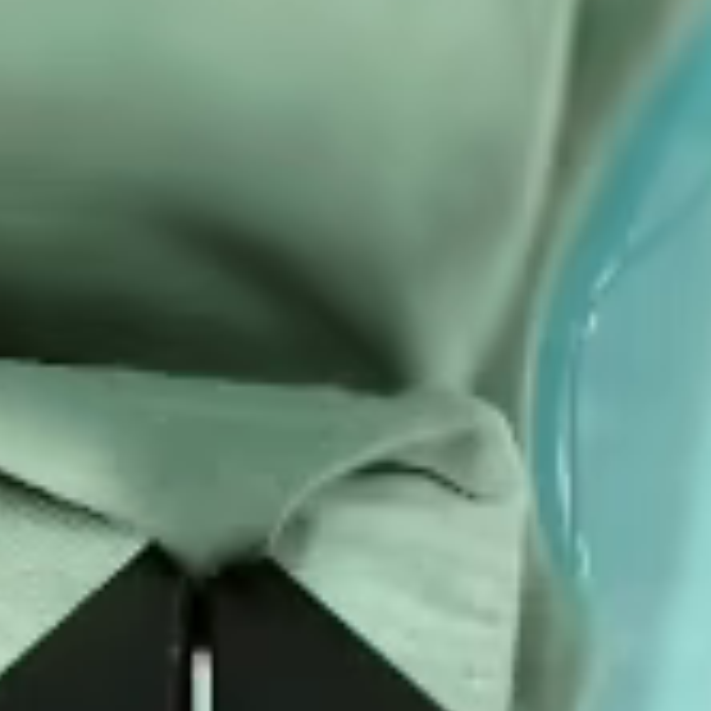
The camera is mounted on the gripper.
<question>Estimate how far from the lens the spot at pixel (137,694) is.</question>
<answer>4.7 inches</answer>
<question>If I drew a straight line from the spot at pixel (220,618) to the spot at pixel (342,701), how long would it be?</question>
<answer>0.9 inches</answer>
<question>How far off is the spot at pixel (342,701) from whoever took this picture?</question>
<answer>4.8 inches</answer>
<question>Given the spot at pixel (67,701) and the spot at pixel (220,618), return the one closer to the camera.</question>
<answer>The spot at pixel (67,701)</answer>
<question>How much distance separates the camera from the spot at pixel (278,707)?</question>
<answer>4.9 inches</answer>
<question>Find the distance between the spot at pixel (304,701) and the camera.</question>
<answer>4.8 inches</answer>
